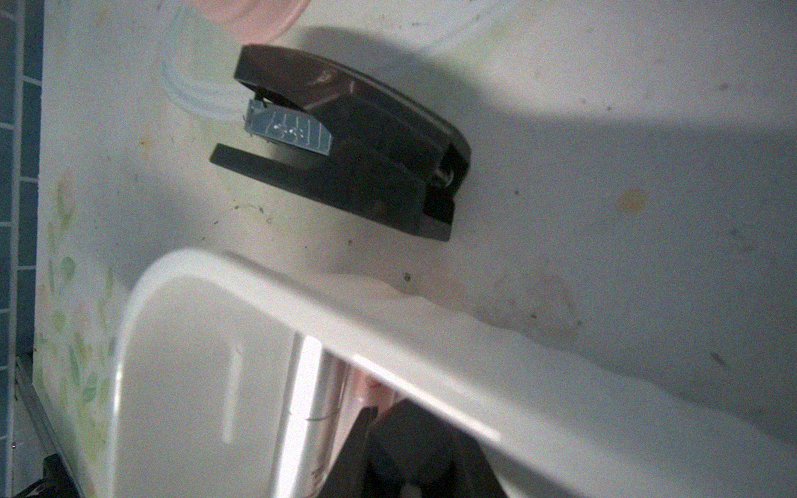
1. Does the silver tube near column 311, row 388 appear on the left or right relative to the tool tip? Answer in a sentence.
Aligning the TCP with the silver tube near column 311, row 388 requires a shift to the left.
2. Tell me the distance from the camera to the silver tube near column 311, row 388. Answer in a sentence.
The distance from the camera to the silver tube near column 311, row 388 is 105 millimetres.
